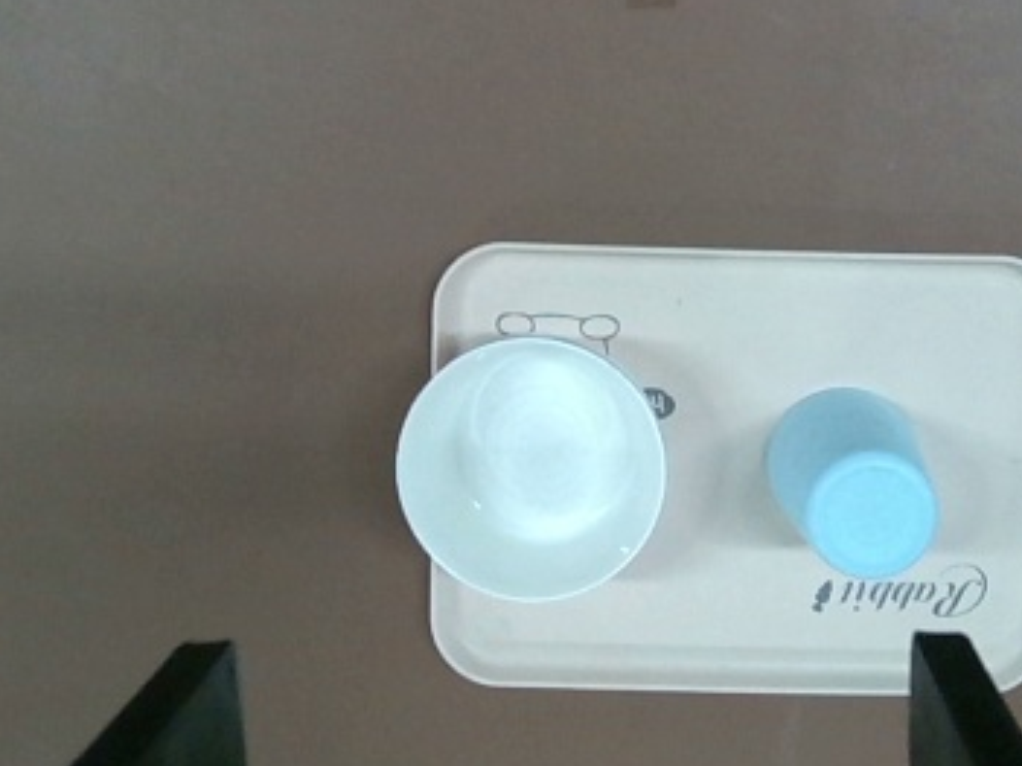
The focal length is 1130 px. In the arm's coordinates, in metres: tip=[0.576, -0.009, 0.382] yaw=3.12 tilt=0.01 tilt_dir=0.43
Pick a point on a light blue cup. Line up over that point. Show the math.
Light blue cup: pixel (854, 487)
Where the gripper would land: (641, 285)
Gap right in the image ≈ 0.090 m
Gap up in the image ≈ -0.075 m
Image right, in the arm's axes = (cos(yaw), sin(yaw)) = (cos(3.12), sin(3.12)) = (-1.000, 0.022)
Image up, in the arm's axes = (-sin(yaw), cos(yaw)) = (-0.022, -1.000)
Move = gap right · image right + gap up · image up = 0.090 · (-1.000, 0.022) + (-0.075) · (-0.022, -1.000) = (-0.088, 0.077) m
Goal = tip + move = (0.576, -0.009) + (-0.088, 0.077) = (0.488, 0.068) m
Length of the move = √((-0.088)² + 0.077²) = 0.117 m
Lined up already (within 0.02 m)? 0.117 ≥ 0.02, so no
